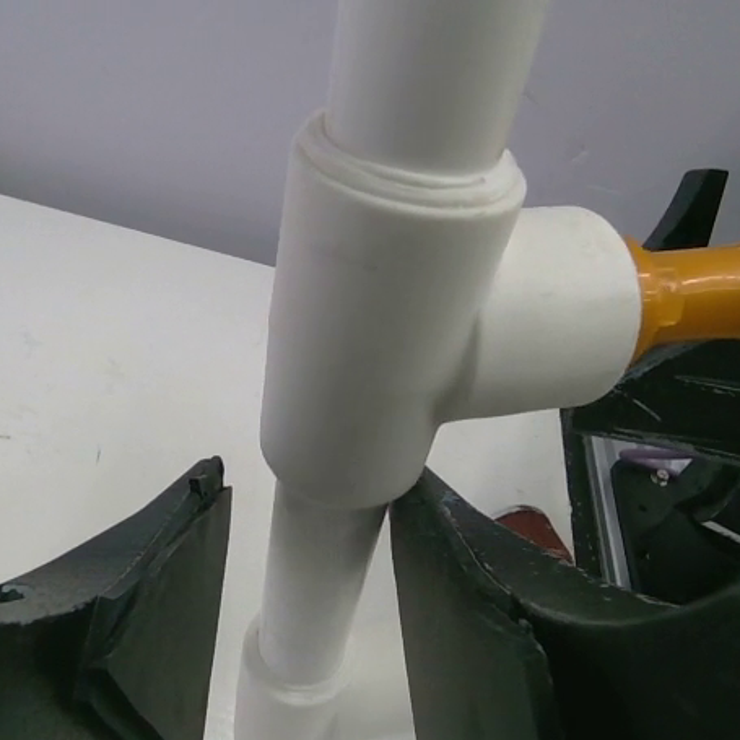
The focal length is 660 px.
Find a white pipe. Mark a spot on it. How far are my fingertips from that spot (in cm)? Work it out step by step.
Where the fingertips would meet: pixel (316, 479), depth ≈ 14.9 cm
White pipe: pixel (430, 77), depth ≈ 7.9 cm
Forward = object depth - fingertip depth = 7.9 - 14.9 = -7.0 cm
Right of the fingertips ≈ 1.4 cm
Down from the fingertips ≈ -5.7 cm
Straight-line distance = √(forward² + right² + down²) = √((-7.0)² + 1.4² + (-5.7)²) = 9.1 cm
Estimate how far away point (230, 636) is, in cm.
36.7
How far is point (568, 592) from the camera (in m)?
0.075
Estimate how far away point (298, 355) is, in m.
0.107
